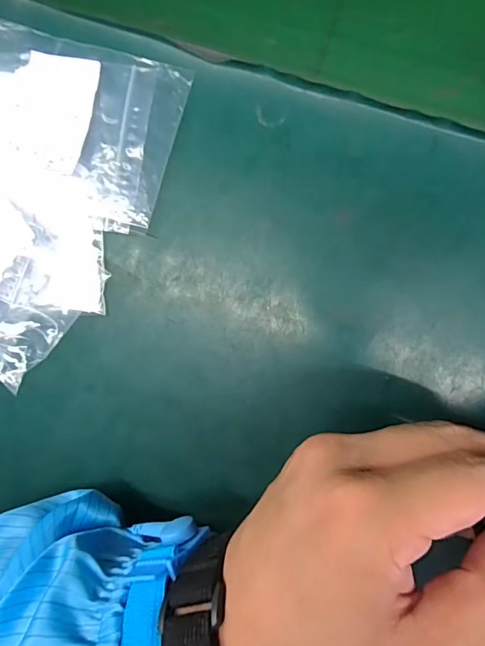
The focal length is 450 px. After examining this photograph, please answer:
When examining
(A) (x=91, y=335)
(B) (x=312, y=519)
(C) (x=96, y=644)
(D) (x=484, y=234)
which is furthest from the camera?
(A) (x=91, y=335)

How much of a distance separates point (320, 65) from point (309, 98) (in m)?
0.025

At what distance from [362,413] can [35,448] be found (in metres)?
0.196

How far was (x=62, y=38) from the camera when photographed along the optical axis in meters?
0.257

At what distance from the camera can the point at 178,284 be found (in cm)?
25.8

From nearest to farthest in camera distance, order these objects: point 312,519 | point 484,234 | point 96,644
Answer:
point 312,519, point 96,644, point 484,234

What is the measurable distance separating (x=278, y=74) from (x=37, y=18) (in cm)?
14.8

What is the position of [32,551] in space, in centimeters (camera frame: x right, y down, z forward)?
(-9.4, 10.3, 21.1)

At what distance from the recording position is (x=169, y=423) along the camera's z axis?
0.863 ft

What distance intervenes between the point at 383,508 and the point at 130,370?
16.9 centimetres

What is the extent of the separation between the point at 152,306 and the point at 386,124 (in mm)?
166

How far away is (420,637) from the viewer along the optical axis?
146 millimetres

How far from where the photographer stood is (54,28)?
0.258 metres

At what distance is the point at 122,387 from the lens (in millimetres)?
266

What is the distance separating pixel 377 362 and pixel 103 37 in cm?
24.5

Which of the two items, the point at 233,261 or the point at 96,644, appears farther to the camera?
the point at 233,261

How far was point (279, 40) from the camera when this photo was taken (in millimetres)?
247

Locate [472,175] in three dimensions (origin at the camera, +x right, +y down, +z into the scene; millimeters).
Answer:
(123, -79, 231)

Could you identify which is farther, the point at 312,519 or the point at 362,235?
the point at 362,235

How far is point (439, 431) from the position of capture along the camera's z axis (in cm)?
16.9

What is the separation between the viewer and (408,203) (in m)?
0.238

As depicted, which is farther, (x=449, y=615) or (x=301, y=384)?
(x=301, y=384)

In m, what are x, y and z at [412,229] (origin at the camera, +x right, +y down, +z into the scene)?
(0.093, -0.051, 0.238)
